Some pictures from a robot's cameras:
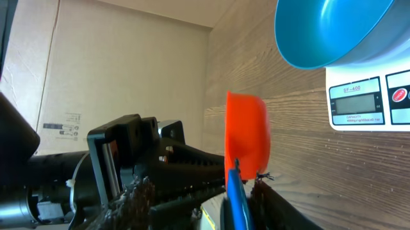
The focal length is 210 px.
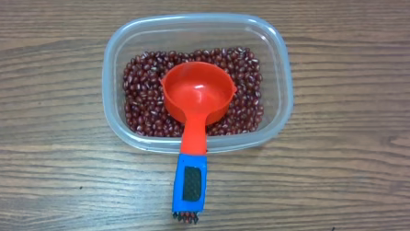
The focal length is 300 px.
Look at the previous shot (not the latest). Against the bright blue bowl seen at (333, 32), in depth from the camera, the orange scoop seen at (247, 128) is closer.
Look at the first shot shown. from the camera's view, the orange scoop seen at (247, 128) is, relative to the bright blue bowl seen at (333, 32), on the left.
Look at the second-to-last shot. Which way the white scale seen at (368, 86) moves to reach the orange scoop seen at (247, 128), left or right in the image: left.
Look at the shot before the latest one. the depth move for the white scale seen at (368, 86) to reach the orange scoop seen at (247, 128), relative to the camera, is closer
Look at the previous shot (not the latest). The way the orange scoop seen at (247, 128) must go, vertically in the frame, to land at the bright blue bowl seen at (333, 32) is up.
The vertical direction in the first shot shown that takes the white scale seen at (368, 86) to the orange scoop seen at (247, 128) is down.
